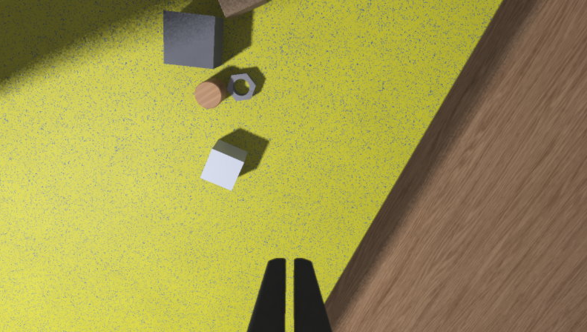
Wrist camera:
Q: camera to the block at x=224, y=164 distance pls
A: ~14.0 in
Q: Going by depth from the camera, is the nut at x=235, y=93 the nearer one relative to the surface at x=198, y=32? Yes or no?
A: No
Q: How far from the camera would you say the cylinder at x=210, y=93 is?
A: ~13.2 in
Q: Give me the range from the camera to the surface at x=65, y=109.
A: ~14.5 in
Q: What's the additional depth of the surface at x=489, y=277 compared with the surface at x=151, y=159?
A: ~35.6 in
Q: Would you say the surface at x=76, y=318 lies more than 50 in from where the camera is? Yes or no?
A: No
